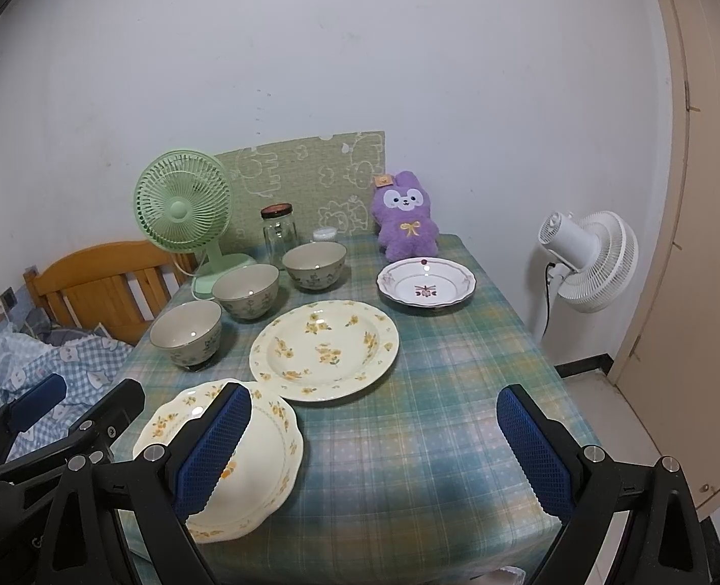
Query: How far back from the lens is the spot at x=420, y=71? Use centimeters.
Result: Roughly 59.4 centimeters.
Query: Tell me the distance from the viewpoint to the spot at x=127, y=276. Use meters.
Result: Roughly 0.819 meters.
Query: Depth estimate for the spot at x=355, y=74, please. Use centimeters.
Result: Roughly 59.9 centimeters.
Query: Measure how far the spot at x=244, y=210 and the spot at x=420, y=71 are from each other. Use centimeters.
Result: Roughly 56.3 centimeters.
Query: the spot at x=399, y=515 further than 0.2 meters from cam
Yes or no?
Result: Yes.
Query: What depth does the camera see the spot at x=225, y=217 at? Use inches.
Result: Roughly 22.5 inches.
